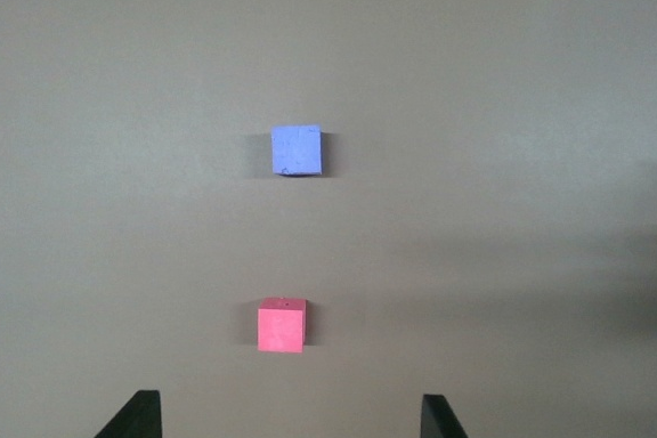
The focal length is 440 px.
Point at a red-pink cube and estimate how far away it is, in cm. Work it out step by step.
Location: (282, 324)
Opposite edges: (257, 325), (306, 325)
Size in the image = 306 - 257 = 49 px
Real size: about 6.6 cm
Distance = focal length * real size / size in the image = 440 * 6.6 / 49 = 59.3 cm
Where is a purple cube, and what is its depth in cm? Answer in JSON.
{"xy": [295, 151], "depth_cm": 56.3}
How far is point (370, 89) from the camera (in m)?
0.603
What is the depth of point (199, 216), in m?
0.632
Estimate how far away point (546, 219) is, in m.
0.620
